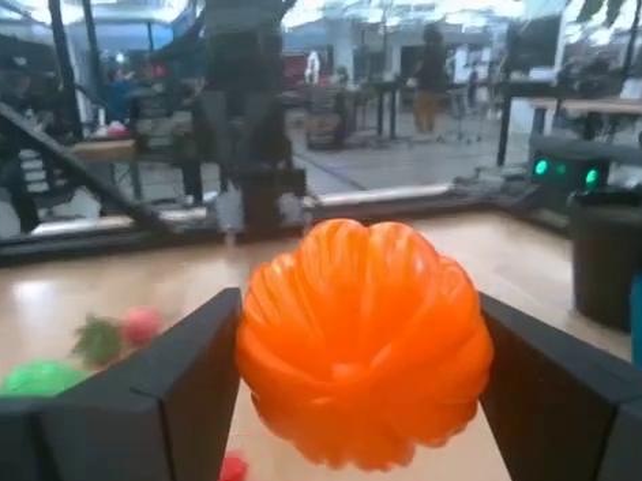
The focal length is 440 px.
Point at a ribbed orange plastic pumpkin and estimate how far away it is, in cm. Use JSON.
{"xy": [365, 342], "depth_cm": 7.6}
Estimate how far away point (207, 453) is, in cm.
7.6
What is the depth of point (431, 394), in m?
0.077
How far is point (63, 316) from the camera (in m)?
0.432
